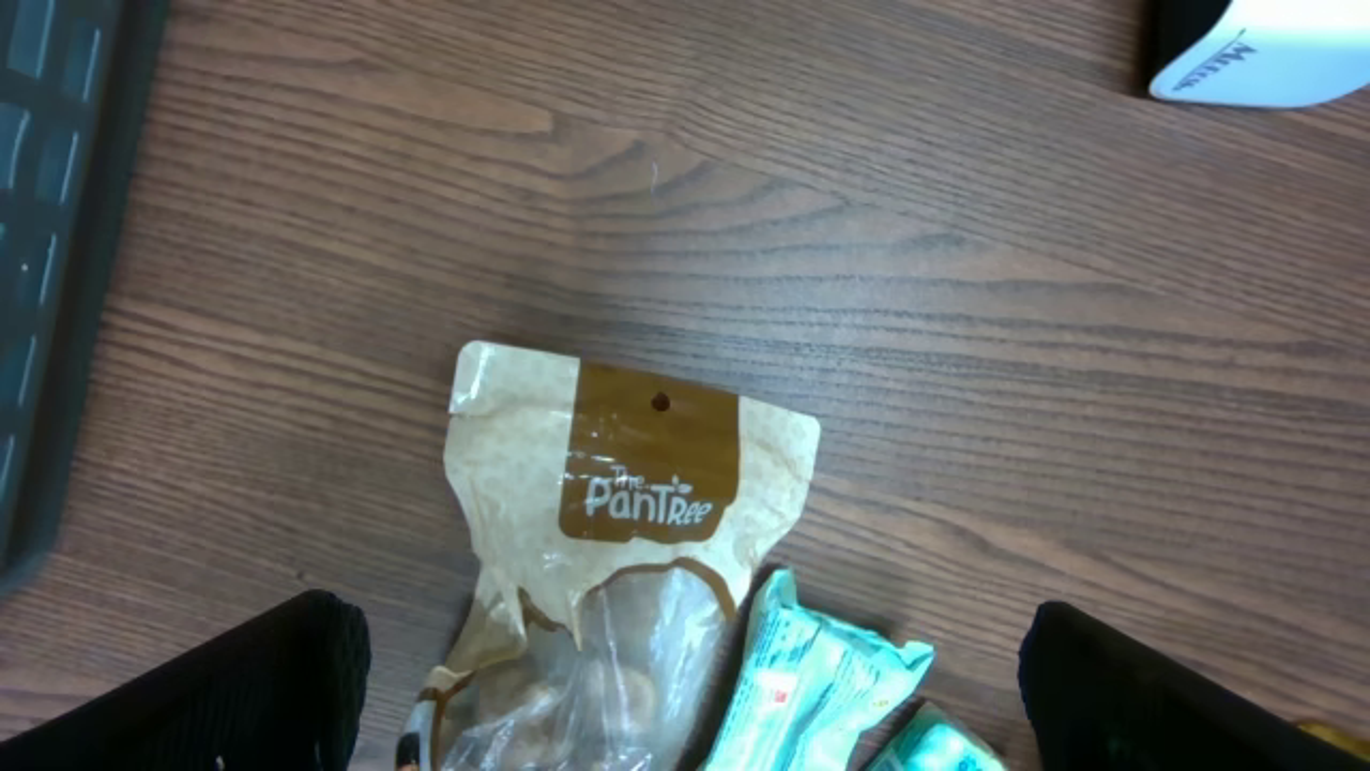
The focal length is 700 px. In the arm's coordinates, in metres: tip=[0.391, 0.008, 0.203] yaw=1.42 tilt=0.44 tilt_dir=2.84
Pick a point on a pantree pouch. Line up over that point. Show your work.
Pantree pouch: pixel (630, 474)
Where the gripper would land: (651, 472)
Gap right in the image ≈ -0.008 m
Gap up in the image ≈ -0.001 m
Image right, in the arm's axes = (cos(yaw), sin(yaw)) = (cos(1.42), sin(1.42)) = (0.150, 0.989)
Image up, in the arm's axes = (-sin(yaw), cos(yaw)) = (-0.989, 0.150)
Move = gap right × image right + gap up × image up = -0.008 × (0.150, 0.989) + (-0.001) × (-0.989, 0.150) = (0.000, -0.008) m
Target = tip + move = (0.391, 0.008) + (0.000, -0.008) = (0.391, 0.000) m
Distance to move = √(0.000² + (-0.008)²) = 0.008 m
Lined up before the move (within 0.02 m)? 0.008 < 0.02, so yes
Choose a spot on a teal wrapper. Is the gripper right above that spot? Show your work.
Teal wrapper: pixel (925, 737)
Where the gripper would land: (651, 472)
Gap right in the image ≈ 0.119 m
Gap up in the image ≈ -0.117 m
Image right, in the arm's axes = (cos(yaw), sin(yaw)) = (cos(1.42), sin(1.42)) = (0.150, 0.989)
Image up, in the arm's axes = (-sin(yaw), cos(yaw)) = (-0.989, 0.150)
Move = gap right × image right + gap up × image up = 0.119 × (0.150, 0.989) + (-0.117) × (-0.989, 0.150) = (0.134, 0.100) m
Target = tip + move = (0.391, 0.008) + (0.134, 0.100) = (0.525, 0.108) m
Distance to move = √(0.134² + 0.100²) = 0.167 m
Lined up (within 0.02 m)? 0.167 ≥ 0.02, so no
